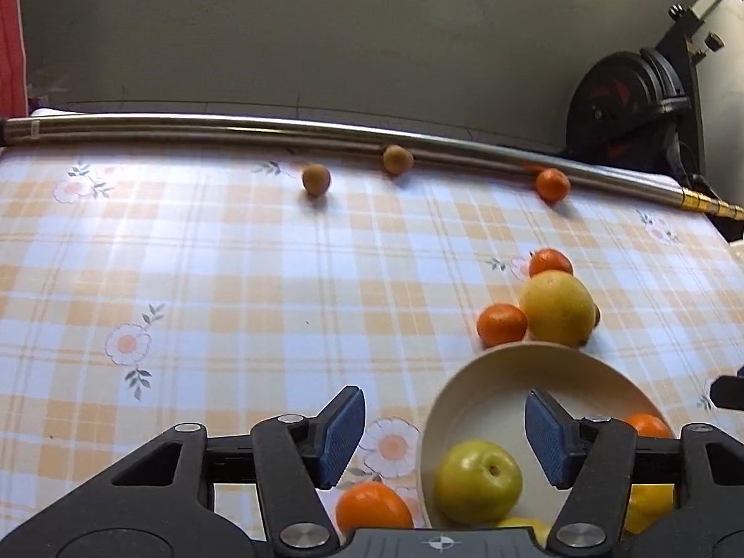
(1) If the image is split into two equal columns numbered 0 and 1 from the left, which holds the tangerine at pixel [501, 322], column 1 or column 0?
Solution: column 1
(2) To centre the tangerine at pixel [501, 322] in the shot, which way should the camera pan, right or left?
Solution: right
